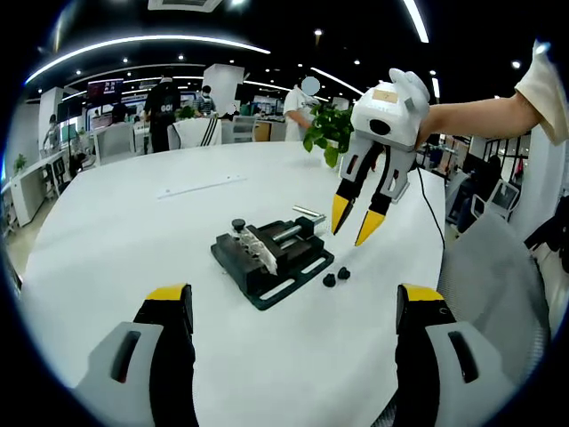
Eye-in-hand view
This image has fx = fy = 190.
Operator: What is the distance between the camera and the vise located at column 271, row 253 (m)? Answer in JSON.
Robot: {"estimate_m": 0.228}
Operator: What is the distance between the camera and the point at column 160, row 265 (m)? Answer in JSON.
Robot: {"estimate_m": 0.224}
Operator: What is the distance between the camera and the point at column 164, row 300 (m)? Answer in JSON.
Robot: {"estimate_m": 0.071}
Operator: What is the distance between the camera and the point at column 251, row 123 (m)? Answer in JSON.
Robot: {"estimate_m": 3.282}
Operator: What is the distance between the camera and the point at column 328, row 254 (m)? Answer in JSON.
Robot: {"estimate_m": 0.296}
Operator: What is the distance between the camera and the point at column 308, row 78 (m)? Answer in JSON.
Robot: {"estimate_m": 1.534}
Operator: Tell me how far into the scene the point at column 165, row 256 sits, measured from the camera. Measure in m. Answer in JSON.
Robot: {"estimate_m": 0.242}
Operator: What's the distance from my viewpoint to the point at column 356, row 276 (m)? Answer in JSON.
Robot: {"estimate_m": 0.266}
